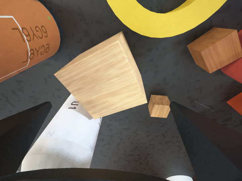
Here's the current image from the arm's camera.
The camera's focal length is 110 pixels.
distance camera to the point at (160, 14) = 3.7in
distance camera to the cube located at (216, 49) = 4.0in
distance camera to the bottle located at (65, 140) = 3.9in
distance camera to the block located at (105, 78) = 3.5in
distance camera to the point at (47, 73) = 6.3in
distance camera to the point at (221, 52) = 4.1in
